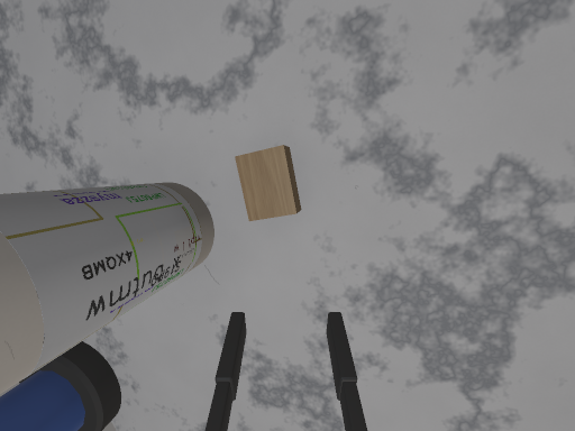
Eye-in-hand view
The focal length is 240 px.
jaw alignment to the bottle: left: 69 mm / up: 41 mm
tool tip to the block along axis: 50 mm
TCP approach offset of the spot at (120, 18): 114 mm
